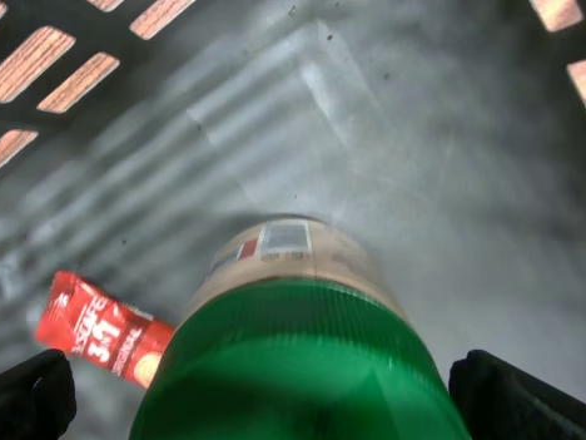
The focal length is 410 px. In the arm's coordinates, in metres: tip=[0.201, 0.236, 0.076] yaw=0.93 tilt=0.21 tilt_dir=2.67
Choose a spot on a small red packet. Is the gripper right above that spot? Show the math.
Small red packet: at (95, 327)
Where the gripper would land: (270, 276)
Offset right in the picture ≈ -0.066 m
Offset up in the picture ≈ -0.020 m
Picture right, in the arm's axes = (cos(yaw), sin(yaw)) = (cos(0.93), sin(0.93)) = (0.598, 0.802)
Picture up, in the arm's axes = (-sin(yaw), cos(yaw)) = (-0.802, 0.598)
Move = offset right × picture right + offset up × picture up = -0.066 × (0.598, 0.802) + (-0.020) × (-0.802, 0.598) = (-0.023, -0.065) m
Goal = tip + move = (0.201, 0.236) + (-0.023, -0.065) = (0.178, 0.171) m
Length of the move = √((-0.023)² + (-0.065)²) = 0.069 m
Lined up (within 0.02 m)? 0.069 ≥ 0.02, so no
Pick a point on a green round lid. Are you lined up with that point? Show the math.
Green round lid: at (298, 370)
Where the gripper would land: (270, 276)
Offset right in the picture ≈ 0.007 m
Offset up in the picture ≈ 0.015 m, after correcting for the viewing angle (in raw pixels, the point is below the landing spot)
Picture right, in the arm's axes = (cos(yaw), sin(yaw)) = (cos(0.93), sin(0.93)) = (0.598, 0.802)
Picture up, in the arm's axes = (-sin(yaw), cos(yaw)) = (-0.802, 0.598)
Move = offset right × picture right + offset up × picture up = 0.007 × (0.598, 0.802) + 0.015 × (-0.802, 0.598) = (-0.008, 0.015) m
Goal = tip + move = (0.201, 0.236) + (-0.008, 0.015) = (0.193, 0.251) m
Length of the move = √((-0.008)² + 0.015²) = 0.017 m
Lined up (within 0.02 m)? 0.017 < 0.02, so yes
